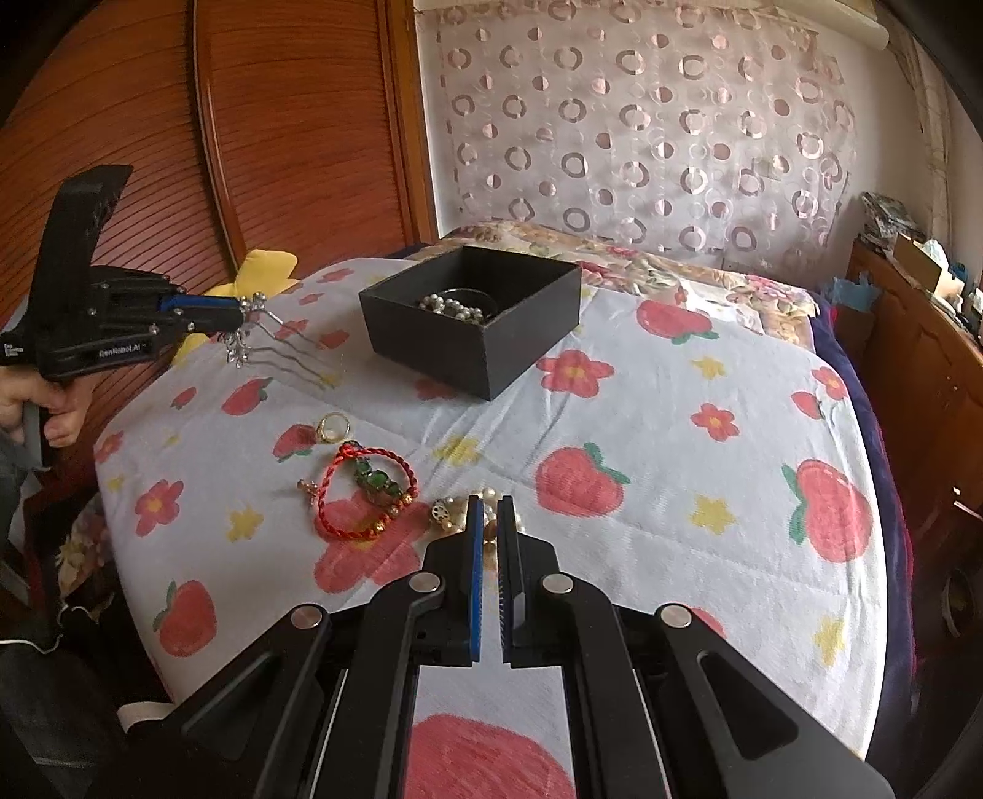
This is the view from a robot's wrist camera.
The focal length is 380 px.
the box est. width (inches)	6.4
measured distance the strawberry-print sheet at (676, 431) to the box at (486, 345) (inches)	5.1
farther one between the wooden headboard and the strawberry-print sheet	wooden headboard
